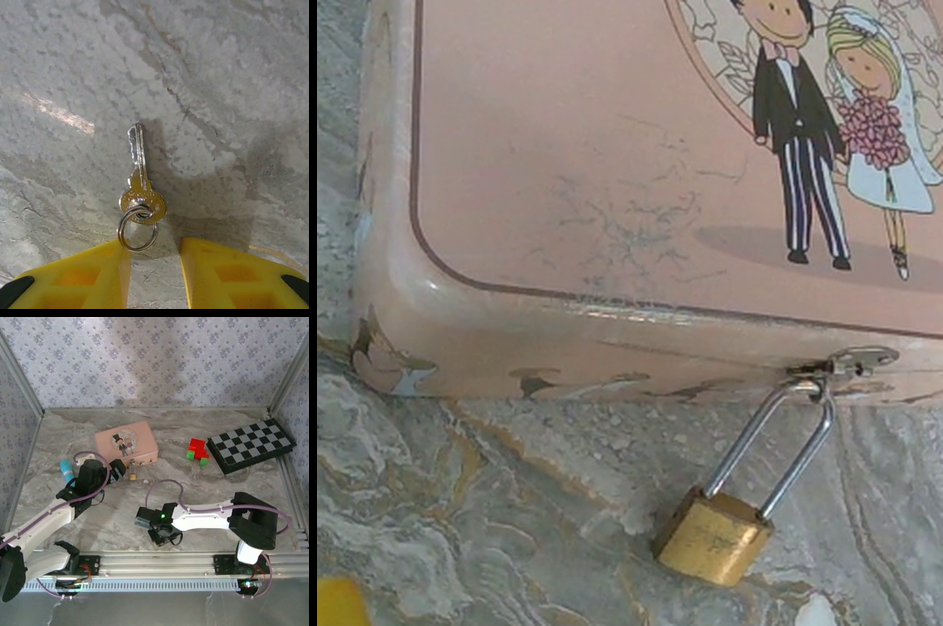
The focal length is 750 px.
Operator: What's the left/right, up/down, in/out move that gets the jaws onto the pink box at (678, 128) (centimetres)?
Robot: 1.4 cm to the left; 3.9 cm up; 11.6 cm forward.
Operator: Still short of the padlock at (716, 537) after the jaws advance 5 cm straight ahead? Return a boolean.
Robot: True
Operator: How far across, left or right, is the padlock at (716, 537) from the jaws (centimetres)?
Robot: 0.5 cm to the left.
